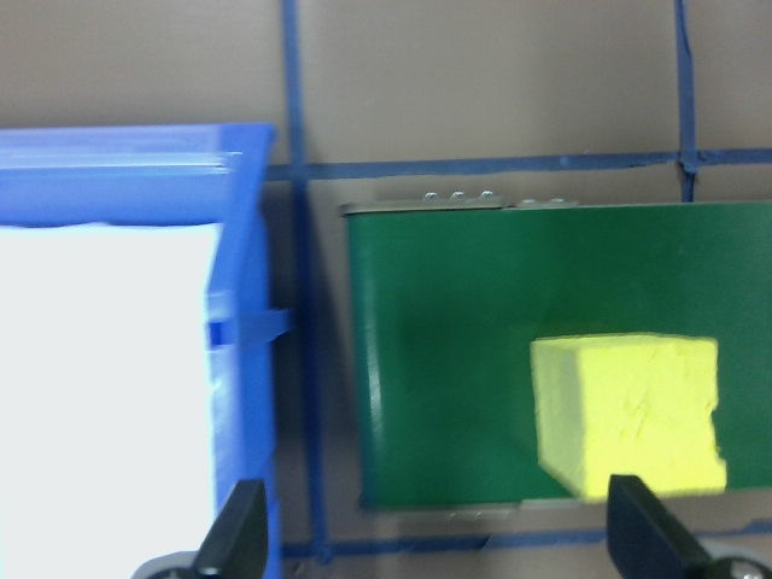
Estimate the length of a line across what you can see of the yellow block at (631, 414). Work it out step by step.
Real span ≈ 7.9 cm
Endpoints: (536, 421), (714, 409)
Apparent span = √((714 - 536)² + (421 - 409)²) = 178 px
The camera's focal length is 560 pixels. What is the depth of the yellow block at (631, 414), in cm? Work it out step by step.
Distance = focal length × real span / apparent span = 560 × 7.9 / 178 = 24.9 cm
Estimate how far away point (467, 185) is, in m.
0.35
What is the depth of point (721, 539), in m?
0.35
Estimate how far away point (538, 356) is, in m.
0.28
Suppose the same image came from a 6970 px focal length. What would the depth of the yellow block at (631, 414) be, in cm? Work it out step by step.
Distance = focal length × real span / apparent span = 6970 × 7.9 / 178 = 309.3 cm
